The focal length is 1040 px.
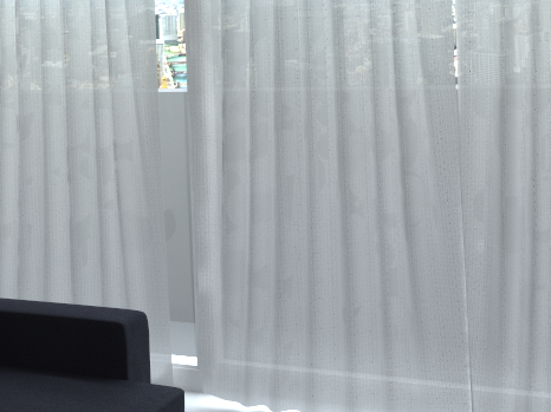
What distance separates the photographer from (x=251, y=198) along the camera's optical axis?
4.27 metres

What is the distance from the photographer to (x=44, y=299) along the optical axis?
481 cm

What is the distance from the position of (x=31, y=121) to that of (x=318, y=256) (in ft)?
4.86

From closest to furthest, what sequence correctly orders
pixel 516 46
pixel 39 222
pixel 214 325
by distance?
pixel 516 46 → pixel 214 325 → pixel 39 222

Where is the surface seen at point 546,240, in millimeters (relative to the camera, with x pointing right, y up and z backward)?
(981, -118, -3880)

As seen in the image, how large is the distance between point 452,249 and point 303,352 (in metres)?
0.76

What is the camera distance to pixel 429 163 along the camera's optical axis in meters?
3.98

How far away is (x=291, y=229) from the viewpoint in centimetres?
424

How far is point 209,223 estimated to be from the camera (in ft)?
14.4

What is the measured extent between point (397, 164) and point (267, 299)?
799 mm

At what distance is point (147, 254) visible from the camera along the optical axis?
460 centimetres

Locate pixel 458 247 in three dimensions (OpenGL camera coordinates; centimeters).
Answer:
(68, -15, -398)

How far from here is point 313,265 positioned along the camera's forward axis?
4.21 metres

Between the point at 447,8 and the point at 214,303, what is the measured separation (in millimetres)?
1562

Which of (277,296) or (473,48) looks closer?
(473,48)

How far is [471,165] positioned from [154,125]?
137cm

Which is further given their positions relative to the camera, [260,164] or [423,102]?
[260,164]

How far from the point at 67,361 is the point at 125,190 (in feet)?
2.74

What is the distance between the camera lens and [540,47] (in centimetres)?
374

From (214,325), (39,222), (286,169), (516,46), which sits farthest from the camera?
(39,222)

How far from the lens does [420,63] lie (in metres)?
3.91

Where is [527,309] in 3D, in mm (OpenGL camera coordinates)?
(911, -366, -3922)

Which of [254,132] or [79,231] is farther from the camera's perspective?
[79,231]
